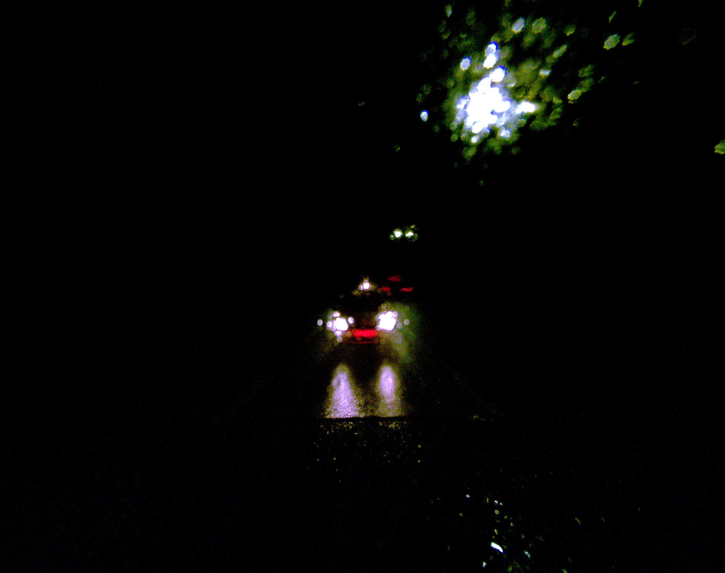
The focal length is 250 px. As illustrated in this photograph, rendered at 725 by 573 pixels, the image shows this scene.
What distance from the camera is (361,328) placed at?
243 inches

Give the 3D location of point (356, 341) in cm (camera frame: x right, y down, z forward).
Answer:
(-17, 125, 606)

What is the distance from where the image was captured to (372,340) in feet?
19.9

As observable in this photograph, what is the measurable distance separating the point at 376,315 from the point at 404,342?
67.1 inches

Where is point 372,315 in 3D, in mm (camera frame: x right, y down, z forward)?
(233, 693, 6767)

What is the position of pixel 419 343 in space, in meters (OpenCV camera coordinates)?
(1.62, 1.58, 7.45)

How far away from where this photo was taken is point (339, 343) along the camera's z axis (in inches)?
241

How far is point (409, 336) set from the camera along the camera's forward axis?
859 centimetres

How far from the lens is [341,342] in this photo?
614cm

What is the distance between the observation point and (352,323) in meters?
6.20

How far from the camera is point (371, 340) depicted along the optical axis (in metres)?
6.08

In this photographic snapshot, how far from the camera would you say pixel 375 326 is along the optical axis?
6.20m

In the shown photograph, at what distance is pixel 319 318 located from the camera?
14531 mm

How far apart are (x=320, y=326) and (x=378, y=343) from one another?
5.73 m
